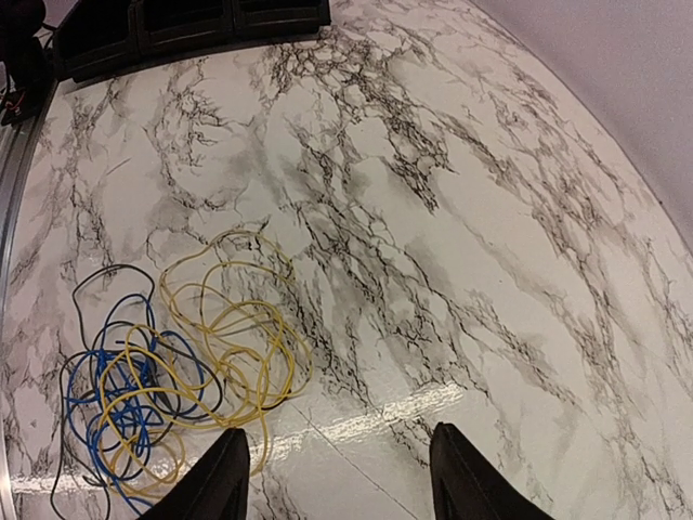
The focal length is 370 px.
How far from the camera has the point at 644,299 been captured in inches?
10.75

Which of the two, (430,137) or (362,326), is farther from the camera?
(430,137)

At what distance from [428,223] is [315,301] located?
11.3 cm

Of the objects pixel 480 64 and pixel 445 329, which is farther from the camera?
pixel 480 64

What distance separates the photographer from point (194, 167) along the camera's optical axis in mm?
312

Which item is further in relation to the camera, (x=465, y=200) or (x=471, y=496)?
(x=465, y=200)

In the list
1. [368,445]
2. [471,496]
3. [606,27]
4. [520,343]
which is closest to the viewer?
[471,496]

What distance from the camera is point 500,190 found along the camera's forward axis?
1.053 feet

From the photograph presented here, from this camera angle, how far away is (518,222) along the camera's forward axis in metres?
0.30

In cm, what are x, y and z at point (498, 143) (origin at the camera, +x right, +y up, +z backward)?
(16.8, 11.8, -35.3)

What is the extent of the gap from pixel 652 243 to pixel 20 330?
61.5 cm

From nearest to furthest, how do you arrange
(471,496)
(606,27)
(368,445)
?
(471,496) < (368,445) < (606,27)

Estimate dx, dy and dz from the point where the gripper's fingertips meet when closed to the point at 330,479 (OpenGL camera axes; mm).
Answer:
(-5, -83, -106)

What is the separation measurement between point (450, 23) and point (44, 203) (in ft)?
1.97

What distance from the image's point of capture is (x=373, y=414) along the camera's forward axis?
0.22m

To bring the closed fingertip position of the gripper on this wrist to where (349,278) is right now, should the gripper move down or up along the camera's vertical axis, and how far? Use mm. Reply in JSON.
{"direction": "up", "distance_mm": 36}

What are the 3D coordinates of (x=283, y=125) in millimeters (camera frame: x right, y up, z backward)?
(-52, 127, -343)

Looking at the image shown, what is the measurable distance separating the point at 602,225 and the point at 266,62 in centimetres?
41.5

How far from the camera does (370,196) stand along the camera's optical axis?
1.002 feet

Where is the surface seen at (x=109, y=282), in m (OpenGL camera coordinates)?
(-0.176, -0.020, -0.252)

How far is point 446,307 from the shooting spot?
26.1 cm

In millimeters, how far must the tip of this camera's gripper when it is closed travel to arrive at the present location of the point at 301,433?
134

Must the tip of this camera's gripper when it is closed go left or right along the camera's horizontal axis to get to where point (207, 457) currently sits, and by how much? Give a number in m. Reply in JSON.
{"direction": "left", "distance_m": 0.031}

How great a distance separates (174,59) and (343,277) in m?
0.37

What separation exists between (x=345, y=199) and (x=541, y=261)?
0.17 m

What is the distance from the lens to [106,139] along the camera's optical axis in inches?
12.94

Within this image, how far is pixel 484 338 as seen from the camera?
0.820ft
